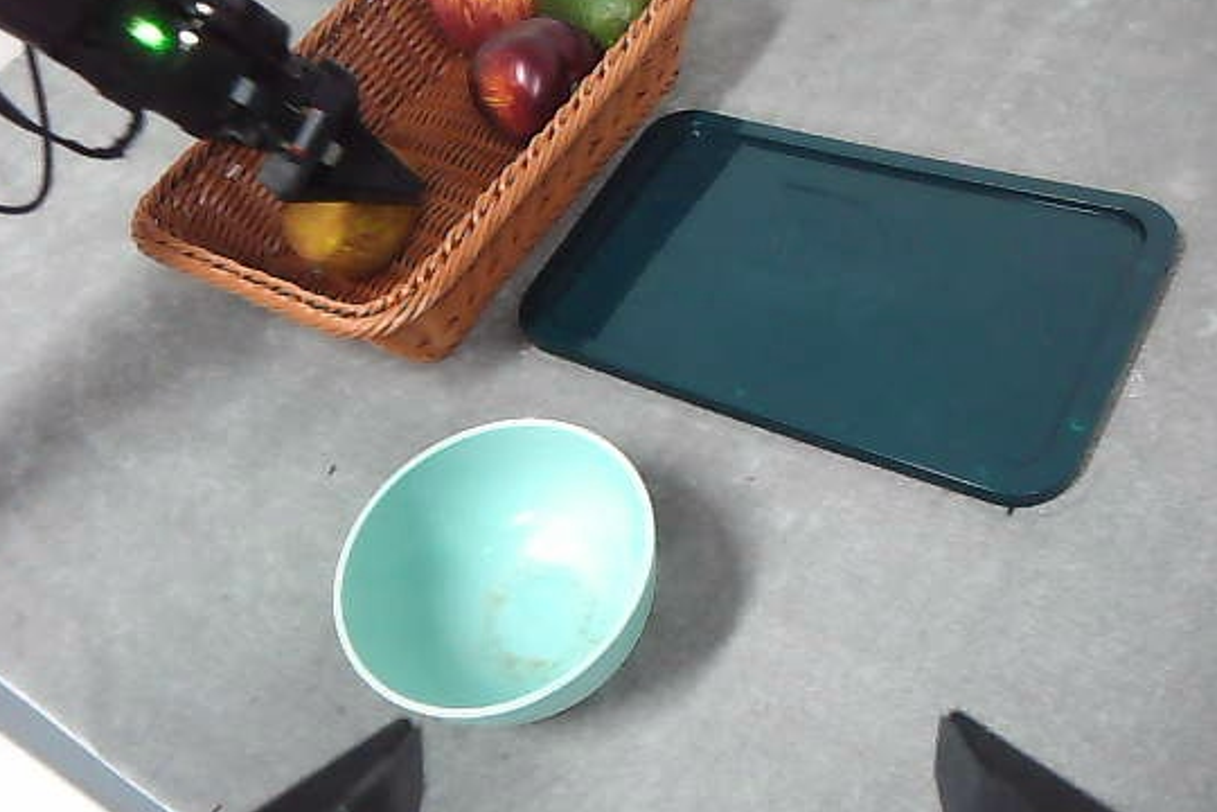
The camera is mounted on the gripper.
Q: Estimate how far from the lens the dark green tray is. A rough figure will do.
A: The camera sees the dark green tray at a depth of 0.45 m.
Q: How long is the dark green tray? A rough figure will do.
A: The actual length of the dark green tray is close to 0.27 m.
